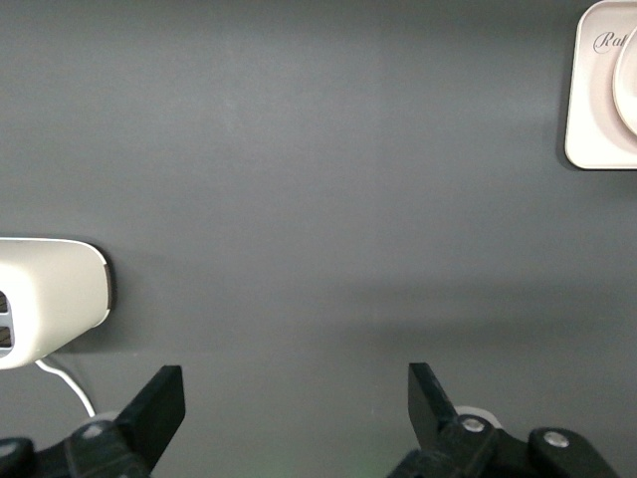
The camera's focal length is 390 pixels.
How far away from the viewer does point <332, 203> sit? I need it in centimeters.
56.7 cm.
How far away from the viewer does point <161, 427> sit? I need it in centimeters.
13.1 cm.
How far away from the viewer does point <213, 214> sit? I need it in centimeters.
57.1 cm.
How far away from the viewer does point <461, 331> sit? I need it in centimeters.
59.8 cm.
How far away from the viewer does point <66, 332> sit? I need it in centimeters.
48.5 cm.
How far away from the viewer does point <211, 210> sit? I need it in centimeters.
57.0 cm.
